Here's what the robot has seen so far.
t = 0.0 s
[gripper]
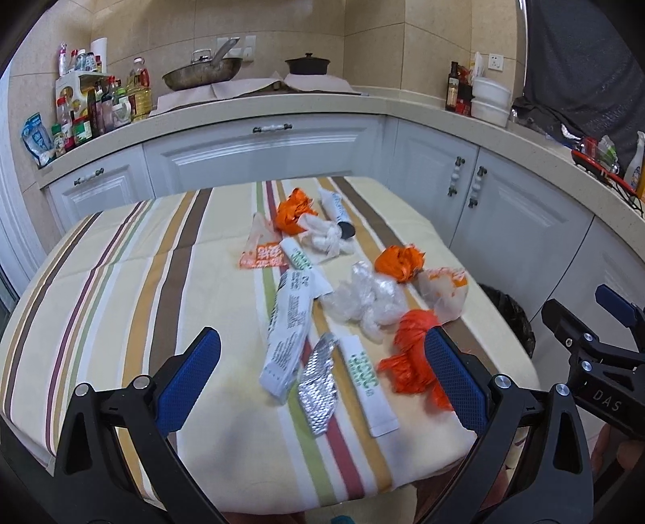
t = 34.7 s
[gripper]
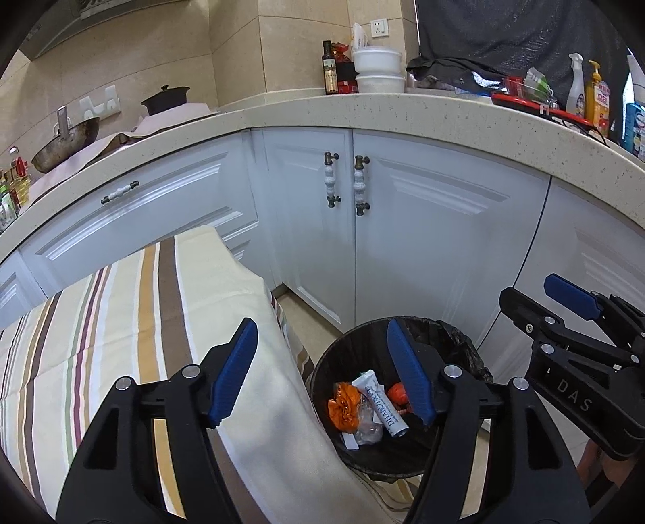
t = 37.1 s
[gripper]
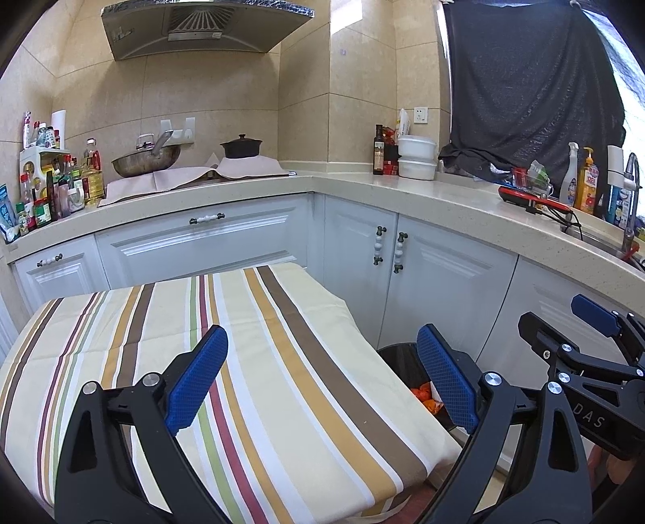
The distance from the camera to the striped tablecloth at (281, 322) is 15.4 in.
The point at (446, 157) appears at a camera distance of 36.5 in.
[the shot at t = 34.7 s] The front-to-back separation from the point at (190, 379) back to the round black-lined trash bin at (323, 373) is 11.7 in.
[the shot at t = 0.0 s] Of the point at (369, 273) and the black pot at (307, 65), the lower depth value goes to the point at (369, 273).
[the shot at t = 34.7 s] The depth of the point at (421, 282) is 17.7 in.
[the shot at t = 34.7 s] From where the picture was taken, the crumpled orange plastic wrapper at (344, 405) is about 13.3 in away.
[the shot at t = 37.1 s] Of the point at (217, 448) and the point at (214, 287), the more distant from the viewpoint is the point at (214, 287).
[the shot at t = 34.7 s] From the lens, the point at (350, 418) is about 12.7 in away.
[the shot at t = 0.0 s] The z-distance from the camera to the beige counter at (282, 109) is 24.1 in.
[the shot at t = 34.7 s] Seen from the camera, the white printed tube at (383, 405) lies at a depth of 12.8 in.
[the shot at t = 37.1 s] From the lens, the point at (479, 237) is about 17.3 in away.
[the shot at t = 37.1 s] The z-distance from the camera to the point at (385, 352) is 22.2 in.
